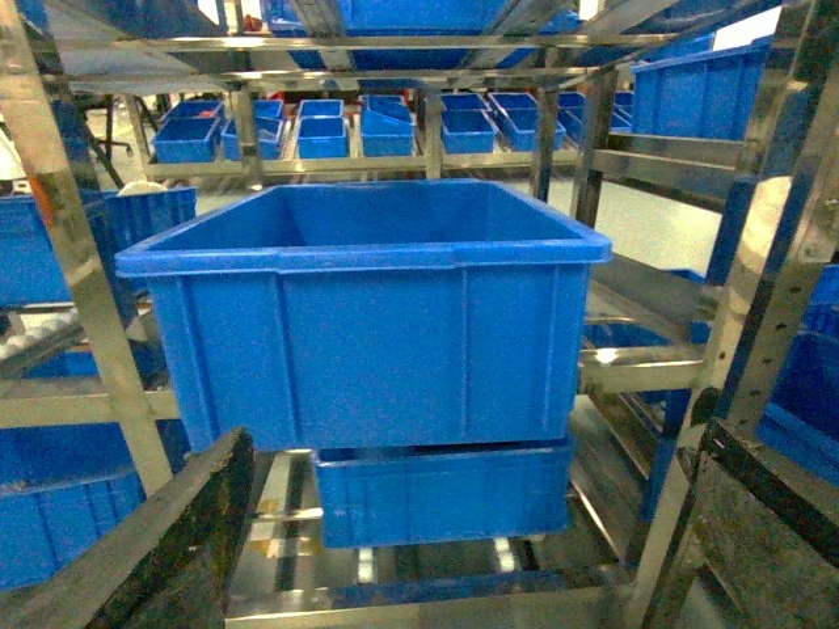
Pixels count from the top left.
Prompt: Distance between end-effector fingertips and the blue crate?
Response: 29.0 cm

